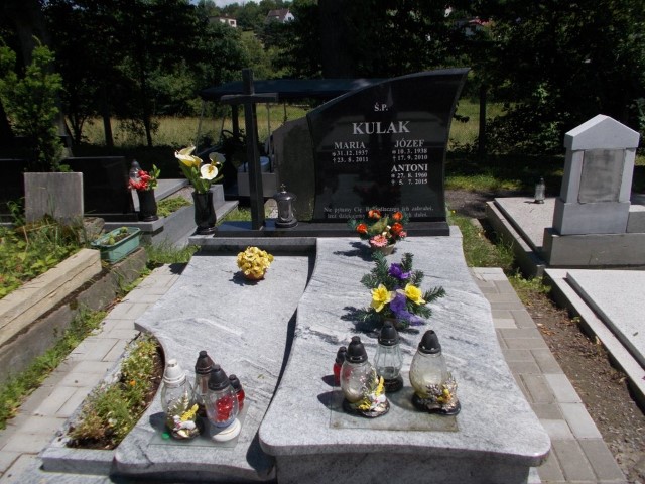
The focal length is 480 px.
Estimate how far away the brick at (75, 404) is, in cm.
218.4
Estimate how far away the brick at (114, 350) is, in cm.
258.8
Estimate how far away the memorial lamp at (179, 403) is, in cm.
179.1
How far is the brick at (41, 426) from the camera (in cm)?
205.1
